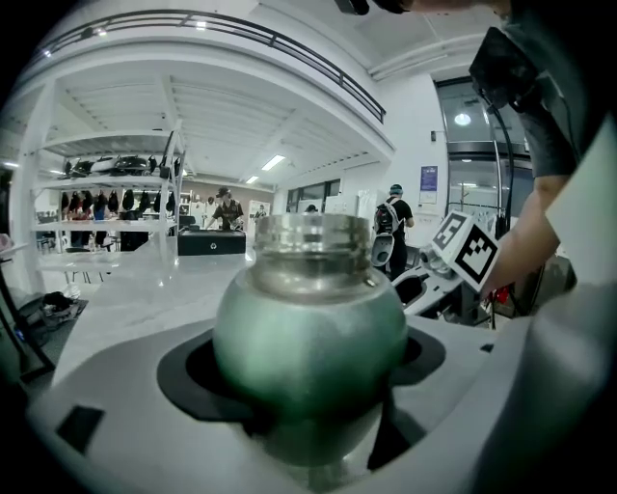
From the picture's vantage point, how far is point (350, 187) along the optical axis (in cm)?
346.8

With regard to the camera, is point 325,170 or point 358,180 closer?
point 358,180

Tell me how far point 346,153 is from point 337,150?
276 millimetres

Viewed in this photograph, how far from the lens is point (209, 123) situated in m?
1.993

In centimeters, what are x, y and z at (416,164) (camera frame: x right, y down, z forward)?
(204.5, -149.3, 213.1)

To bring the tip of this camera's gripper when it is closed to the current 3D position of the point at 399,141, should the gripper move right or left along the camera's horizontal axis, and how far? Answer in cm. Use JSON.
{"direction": "right", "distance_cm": 189.6}

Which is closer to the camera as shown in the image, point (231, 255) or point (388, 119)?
point (231, 255)

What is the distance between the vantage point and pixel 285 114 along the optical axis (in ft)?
6.238

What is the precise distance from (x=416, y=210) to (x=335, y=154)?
7.524 feet

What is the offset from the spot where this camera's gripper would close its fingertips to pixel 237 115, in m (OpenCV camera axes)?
(-1.198, -2.277, 1.757)

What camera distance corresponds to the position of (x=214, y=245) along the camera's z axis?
471mm

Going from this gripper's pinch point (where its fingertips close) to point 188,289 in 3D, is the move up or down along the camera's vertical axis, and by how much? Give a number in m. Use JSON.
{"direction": "down", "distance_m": 0.037}

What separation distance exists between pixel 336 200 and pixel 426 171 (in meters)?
1.940

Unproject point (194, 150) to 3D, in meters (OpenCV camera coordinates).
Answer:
(-3.042, -2.557, 2.931)

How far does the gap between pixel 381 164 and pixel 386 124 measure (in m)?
1.004

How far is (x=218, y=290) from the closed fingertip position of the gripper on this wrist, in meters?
0.241

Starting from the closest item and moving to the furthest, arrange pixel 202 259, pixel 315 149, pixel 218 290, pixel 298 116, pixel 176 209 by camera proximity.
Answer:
pixel 218 290
pixel 202 259
pixel 176 209
pixel 298 116
pixel 315 149

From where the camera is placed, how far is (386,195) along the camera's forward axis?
2.629m

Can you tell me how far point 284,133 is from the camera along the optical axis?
7.489 feet

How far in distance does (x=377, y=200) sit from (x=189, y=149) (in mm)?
4792

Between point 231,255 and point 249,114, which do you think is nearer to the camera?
point 231,255

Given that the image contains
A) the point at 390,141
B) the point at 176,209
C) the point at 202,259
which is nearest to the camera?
the point at 202,259

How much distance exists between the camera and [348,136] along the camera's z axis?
199.5 cm

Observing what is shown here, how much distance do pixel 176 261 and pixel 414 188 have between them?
3.201m

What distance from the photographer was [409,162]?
88.39 inches

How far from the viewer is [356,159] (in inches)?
124.41

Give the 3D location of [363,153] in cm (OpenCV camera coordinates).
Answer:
(132.7, -211.9, 295.4)
